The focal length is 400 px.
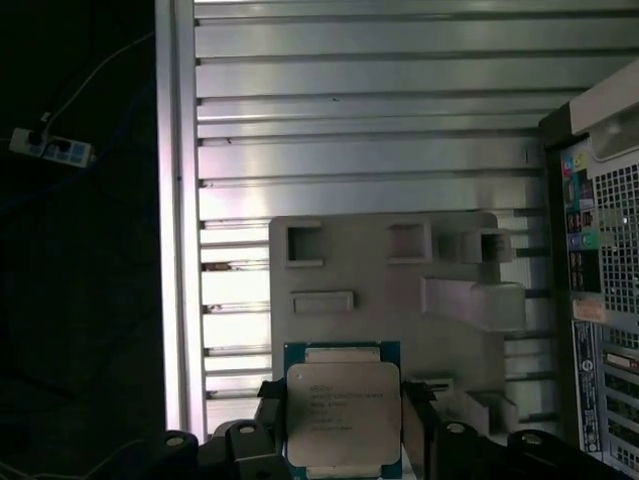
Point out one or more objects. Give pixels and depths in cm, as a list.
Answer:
- grey tray (381, 302): 37.1 cm
- cpu (343, 406): 14.2 cm

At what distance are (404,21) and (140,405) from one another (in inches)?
47.47

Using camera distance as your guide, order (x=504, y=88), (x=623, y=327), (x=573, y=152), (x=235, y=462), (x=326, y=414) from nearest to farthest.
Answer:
(x=235, y=462) → (x=326, y=414) → (x=623, y=327) → (x=573, y=152) → (x=504, y=88)

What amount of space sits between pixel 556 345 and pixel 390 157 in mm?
234

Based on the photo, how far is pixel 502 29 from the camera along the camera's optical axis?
398 millimetres

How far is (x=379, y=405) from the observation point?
0.468ft

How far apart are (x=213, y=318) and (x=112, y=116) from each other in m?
1.082

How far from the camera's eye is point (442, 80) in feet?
1.287

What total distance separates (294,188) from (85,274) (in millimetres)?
1043

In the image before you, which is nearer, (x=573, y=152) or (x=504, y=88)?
(x=573, y=152)

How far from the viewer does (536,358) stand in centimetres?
37.8

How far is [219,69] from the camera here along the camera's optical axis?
0.386 meters

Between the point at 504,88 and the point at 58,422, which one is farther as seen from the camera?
the point at 58,422

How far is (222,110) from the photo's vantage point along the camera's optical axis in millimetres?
383

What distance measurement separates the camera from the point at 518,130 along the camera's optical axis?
0.392 m

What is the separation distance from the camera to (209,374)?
14.52 inches

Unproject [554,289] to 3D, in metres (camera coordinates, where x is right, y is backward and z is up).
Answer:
(0.218, -0.365, -0.046)

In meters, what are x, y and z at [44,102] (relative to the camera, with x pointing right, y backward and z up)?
(-0.833, -1.202, 0.417)
